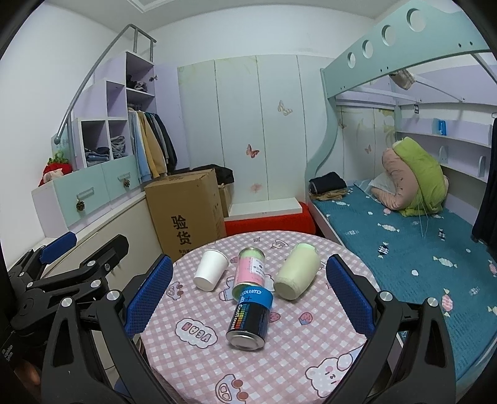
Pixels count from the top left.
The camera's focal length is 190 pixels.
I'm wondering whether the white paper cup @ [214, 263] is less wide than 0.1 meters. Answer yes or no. Yes
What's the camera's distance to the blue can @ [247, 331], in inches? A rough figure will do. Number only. 10
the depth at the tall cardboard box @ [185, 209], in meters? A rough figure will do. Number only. 1.19
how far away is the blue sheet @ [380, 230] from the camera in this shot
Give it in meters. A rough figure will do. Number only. 1.01
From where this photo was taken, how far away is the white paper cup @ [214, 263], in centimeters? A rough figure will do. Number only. 44
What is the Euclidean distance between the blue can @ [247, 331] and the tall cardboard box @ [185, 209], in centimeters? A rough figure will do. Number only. 104
